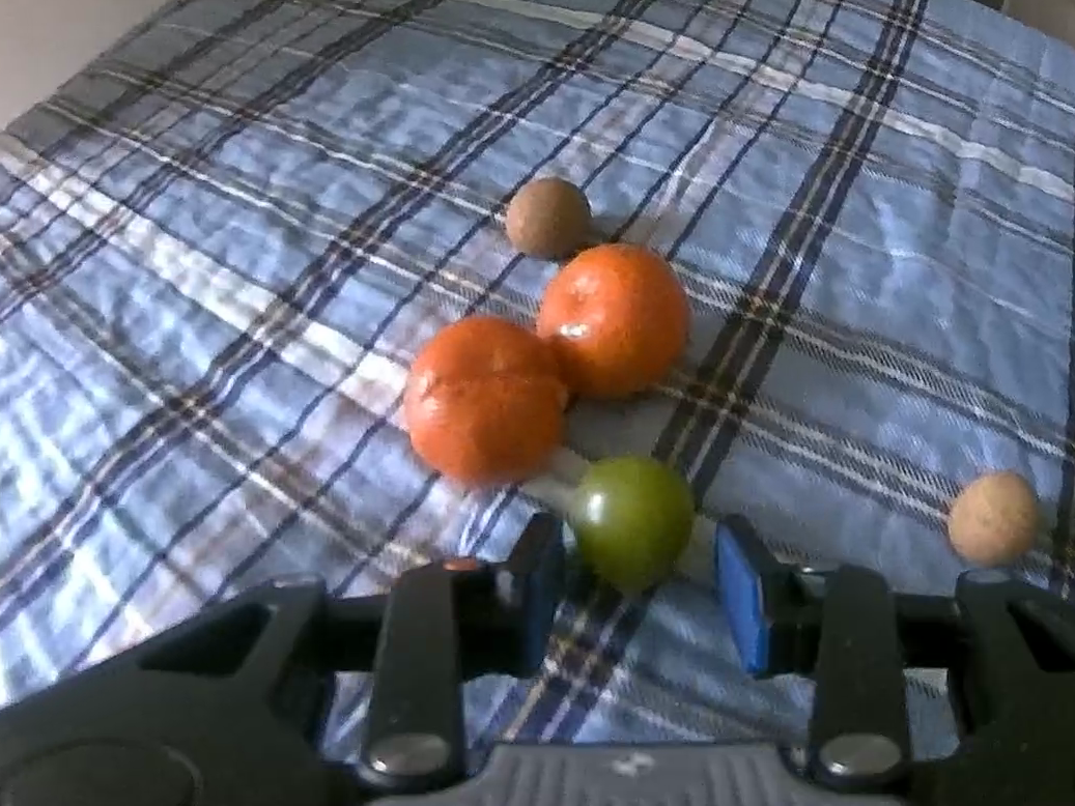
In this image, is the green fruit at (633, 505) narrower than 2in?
yes
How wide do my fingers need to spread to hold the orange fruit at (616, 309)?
1.4in
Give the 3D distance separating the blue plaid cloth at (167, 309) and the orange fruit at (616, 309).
5.9in
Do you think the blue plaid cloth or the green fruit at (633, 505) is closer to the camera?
the green fruit
